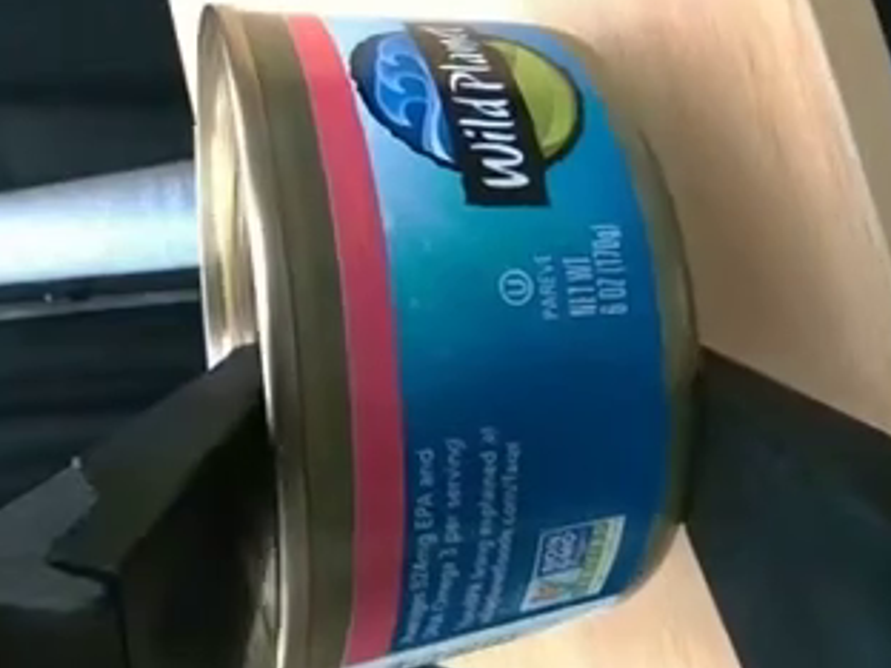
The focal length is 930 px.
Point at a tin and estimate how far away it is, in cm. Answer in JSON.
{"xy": [446, 255], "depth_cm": 8.7}
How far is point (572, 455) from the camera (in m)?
0.090
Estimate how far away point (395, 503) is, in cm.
8.6
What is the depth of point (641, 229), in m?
0.095
